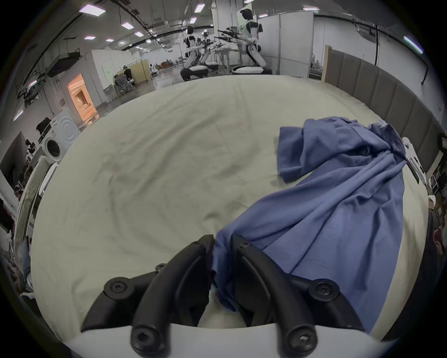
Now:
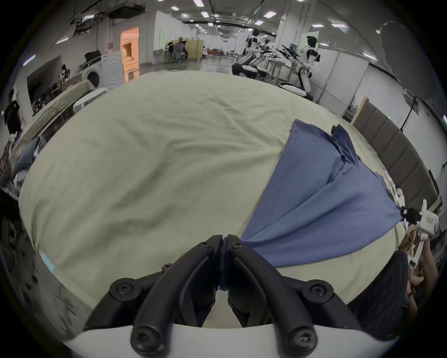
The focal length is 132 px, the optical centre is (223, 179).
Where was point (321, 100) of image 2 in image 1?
[280, 69]
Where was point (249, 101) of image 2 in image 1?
[158, 132]
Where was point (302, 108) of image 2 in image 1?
[255, 91]
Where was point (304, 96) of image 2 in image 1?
[262, 72]
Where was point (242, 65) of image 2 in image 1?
[190, 67]
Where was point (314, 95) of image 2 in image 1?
[272, 67]
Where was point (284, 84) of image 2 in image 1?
[237, 69]
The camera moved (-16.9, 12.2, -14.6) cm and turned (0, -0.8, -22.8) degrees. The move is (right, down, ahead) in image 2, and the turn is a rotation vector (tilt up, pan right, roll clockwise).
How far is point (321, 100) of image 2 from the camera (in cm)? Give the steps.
Same point in image 1: (280, 69)
Lens distortion: too large to triangulate
Depth ≈ 240.1 cm
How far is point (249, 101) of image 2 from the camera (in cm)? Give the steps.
Same point in image 1: (158, 132)
Lens distortion: too large to triangulate
Depth ≈ 38.8 cm
